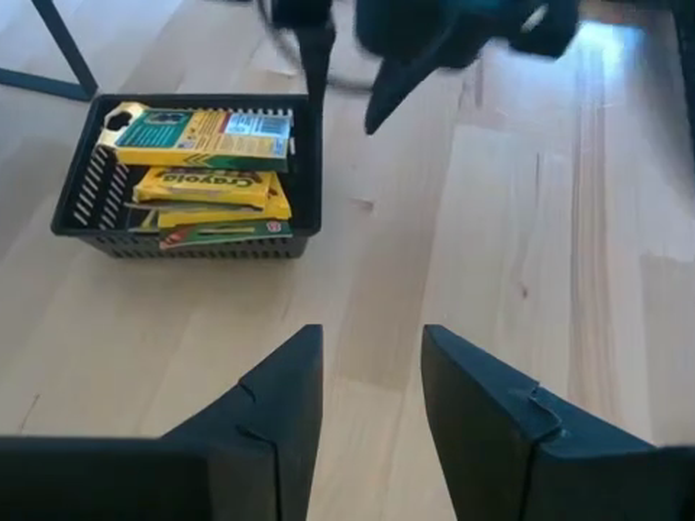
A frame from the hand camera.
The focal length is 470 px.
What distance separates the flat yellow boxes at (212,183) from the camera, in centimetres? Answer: It's 25.8 centimetres away.
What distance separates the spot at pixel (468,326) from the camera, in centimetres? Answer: It's 29.9 centimetres away.
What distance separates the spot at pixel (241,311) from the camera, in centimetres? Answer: It's 29.7 centimetres away.
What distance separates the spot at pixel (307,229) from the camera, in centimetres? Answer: It's 27.2 centimetres away.
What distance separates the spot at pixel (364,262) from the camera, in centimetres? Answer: It's 31.8 centimetres away.
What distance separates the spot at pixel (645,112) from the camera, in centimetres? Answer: It's 40.3 centimetres away.
